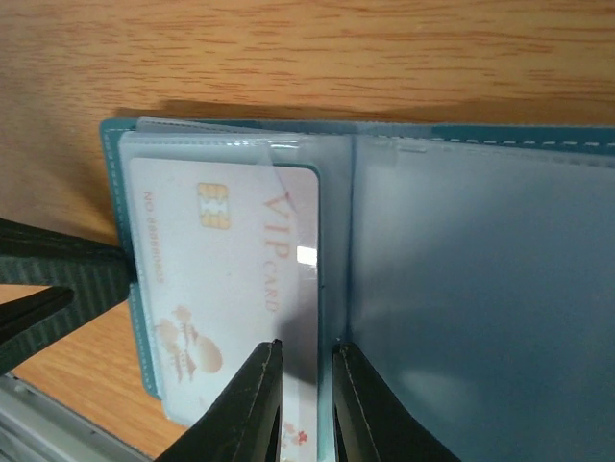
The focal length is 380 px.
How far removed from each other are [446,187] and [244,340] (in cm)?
6.3

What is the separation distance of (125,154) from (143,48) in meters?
0.032

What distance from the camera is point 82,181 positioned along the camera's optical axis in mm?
136

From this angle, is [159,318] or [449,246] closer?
[449,246]

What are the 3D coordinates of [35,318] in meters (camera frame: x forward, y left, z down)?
(0.110, 0.080, 0.026)

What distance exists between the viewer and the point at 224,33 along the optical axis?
0.307ft

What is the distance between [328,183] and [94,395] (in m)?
0.168

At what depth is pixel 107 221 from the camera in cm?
13.6

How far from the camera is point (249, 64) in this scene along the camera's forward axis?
0.304ft

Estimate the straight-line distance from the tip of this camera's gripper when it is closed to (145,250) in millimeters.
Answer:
54

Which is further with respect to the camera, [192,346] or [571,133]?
[192,346]

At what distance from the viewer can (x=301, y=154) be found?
0.079m

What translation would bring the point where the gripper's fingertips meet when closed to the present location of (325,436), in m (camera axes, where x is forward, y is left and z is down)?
(0.005, -0.005, 0.022)

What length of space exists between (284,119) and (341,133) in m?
0.016

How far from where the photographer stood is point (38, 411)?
0.231m

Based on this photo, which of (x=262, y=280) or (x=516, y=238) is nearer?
(x=516, y=238)

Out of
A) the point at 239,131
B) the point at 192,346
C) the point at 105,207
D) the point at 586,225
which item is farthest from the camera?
the point at 105,207

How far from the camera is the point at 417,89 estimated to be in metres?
0.077

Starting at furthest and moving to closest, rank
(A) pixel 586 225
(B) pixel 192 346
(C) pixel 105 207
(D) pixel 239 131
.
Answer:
(C) pixel 105 207 > (B) pixel 192 346 > (D) pixel 239 131 > (A) pixel 586 225

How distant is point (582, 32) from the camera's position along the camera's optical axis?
0.207ft

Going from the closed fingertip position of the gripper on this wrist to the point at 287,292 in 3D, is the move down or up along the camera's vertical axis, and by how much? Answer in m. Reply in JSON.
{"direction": "up", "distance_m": 0.019}

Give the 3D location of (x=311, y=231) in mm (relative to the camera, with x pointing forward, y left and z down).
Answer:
(82, -2, 1)

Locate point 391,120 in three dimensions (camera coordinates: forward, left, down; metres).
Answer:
(0.081, -0.019, -0.023)

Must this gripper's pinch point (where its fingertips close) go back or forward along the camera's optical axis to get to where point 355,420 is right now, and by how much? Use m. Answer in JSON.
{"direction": "back", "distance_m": 0.028}

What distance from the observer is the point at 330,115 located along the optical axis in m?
0.087

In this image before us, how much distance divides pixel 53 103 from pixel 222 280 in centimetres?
9.5
